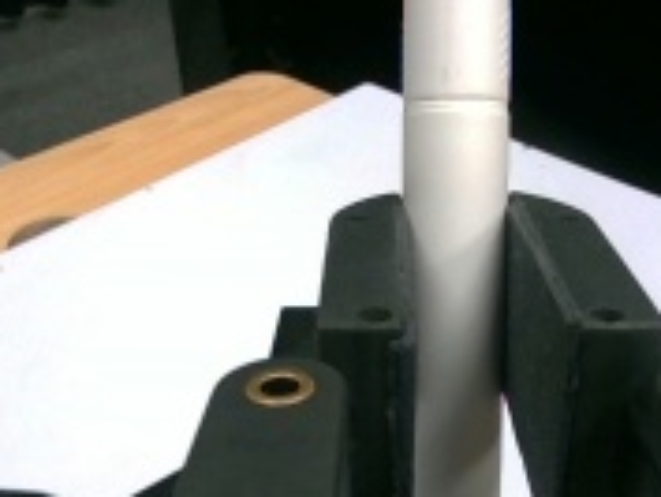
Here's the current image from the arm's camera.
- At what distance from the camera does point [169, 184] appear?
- Somewhere near 448 millimeters.
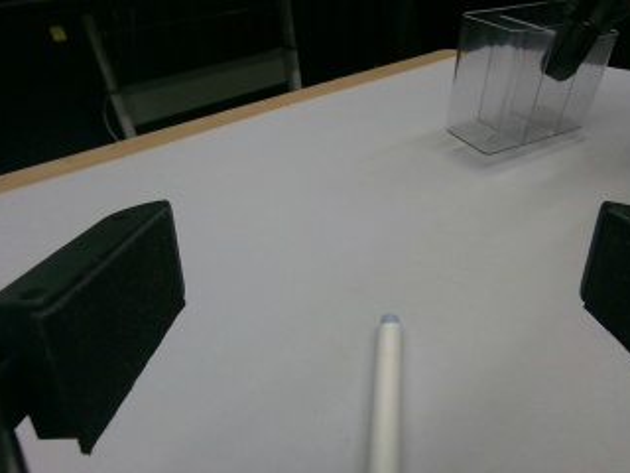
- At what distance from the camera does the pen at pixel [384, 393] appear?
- Somewhere near 190 millimeters.
